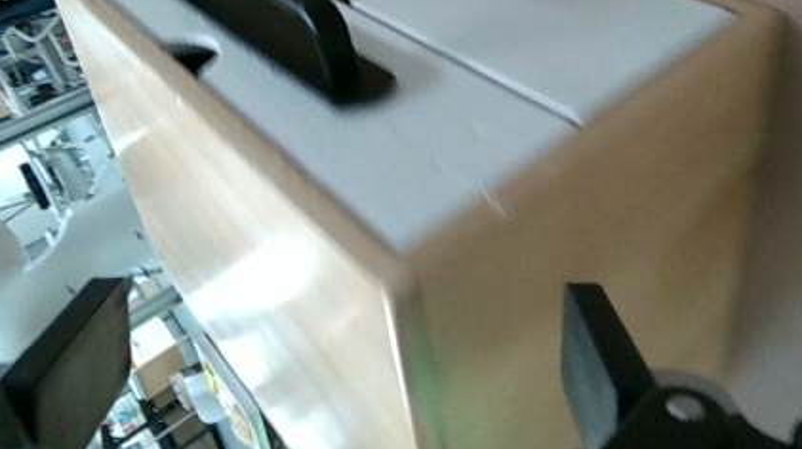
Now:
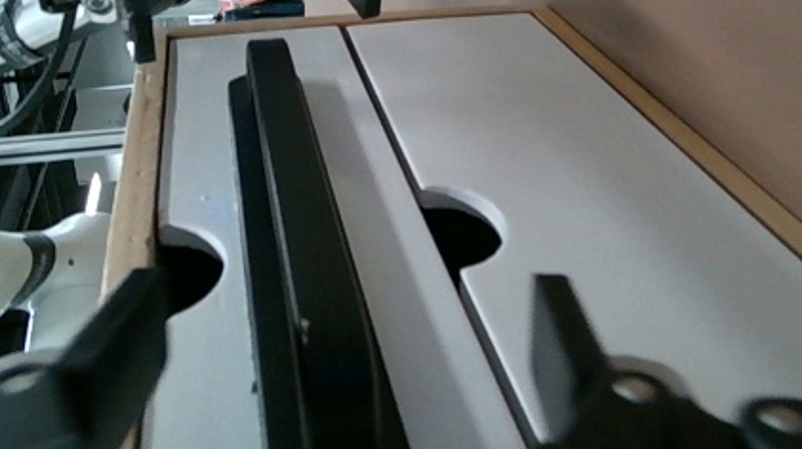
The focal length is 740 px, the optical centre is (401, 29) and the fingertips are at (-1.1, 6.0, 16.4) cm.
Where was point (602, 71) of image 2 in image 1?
out of view
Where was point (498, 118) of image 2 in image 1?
out of view
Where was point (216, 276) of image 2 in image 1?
[214, 58]
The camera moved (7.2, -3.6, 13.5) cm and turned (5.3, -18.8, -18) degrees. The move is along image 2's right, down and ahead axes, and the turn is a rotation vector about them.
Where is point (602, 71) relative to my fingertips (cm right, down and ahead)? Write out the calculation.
Same point in image 1: out of view, so can't triangulate
Depth ≈ 31.6 cm
Right of the camera = (x - centre x) × depth / focal length = (602 - 401) × 31.6 / 740 = 8.6 cm
Down from the camera = (y - centre y) × depth / focal length = (71 - 29) × 31.6 / 740 = 1.8 cm
Offset = (right, down, depth) - fingertips = (8.6, 1.8, 31.6) - (-1.1, 6.0, 16.4) = (9.7, -4.2, 15.2) cm
If I closed now, would that point be between the fingertips? no
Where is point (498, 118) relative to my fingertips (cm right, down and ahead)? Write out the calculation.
Same point in image 1: out of view, so can't triangulate
Depth ≈ 27.5 cm
Right of the camera = (x - centre x) × depth / focal length = (498 - 401) × 27.5 / 740 = 3.6 cm
Down from the camera = (y - centre y) × depth / focal length = (118 - 29) × 27.5 / 740 = 3.3 cm
Offset = (right, down, depth) - fingertips = (3.6, 3.3, 27.5) - (-1.1, 6.0, 16.4) = (4.7, -2.7, 11.1) cm
If I closed now, would that point be between the fingertips? no
